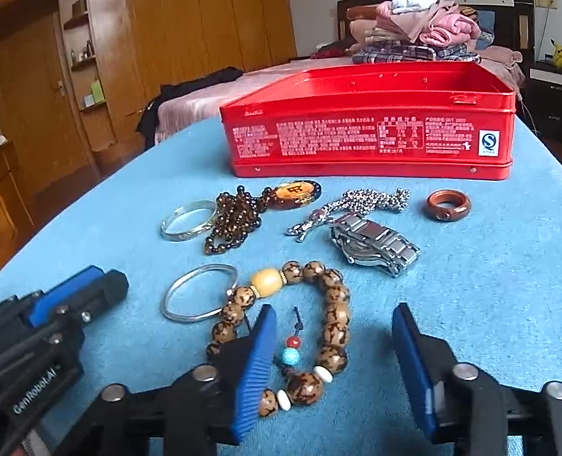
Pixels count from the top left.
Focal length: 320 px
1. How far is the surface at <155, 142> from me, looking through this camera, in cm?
I'd estimate 195.0 centimeters.
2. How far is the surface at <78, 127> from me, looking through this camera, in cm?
I'd estimate 290.0 centimeters.
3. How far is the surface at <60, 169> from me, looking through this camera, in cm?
I'd estimate 294.5 centimeters.
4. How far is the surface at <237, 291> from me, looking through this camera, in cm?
I'd estimate 15.2 centimeters.
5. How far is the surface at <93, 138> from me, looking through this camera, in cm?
I'd estimate 290.2 centimeters.
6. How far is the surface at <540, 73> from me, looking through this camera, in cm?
I'd estimate 125.7 centimeters.
